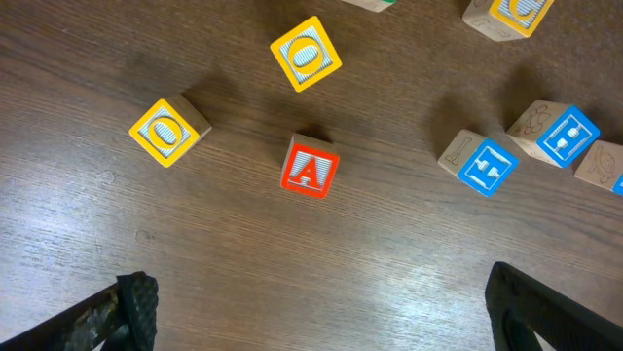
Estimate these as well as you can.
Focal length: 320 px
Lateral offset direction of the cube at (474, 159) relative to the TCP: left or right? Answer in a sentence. From the hand's current position, the cube at (474, 159) is to the right.
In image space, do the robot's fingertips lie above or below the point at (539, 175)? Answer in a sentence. In the photo, the robot's fingertips are below the point at (539, 175).
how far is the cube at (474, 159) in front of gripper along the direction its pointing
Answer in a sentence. The forward distance from the fingertips along the gripper's axis to the cube at (474, 159) is 11 centimeters.
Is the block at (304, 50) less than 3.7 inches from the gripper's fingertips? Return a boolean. False
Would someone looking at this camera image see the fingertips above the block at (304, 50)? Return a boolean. False.
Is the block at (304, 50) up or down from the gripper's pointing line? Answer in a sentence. For pointing at the block at (304, 50), the required vertical shift in the tool frame is up.
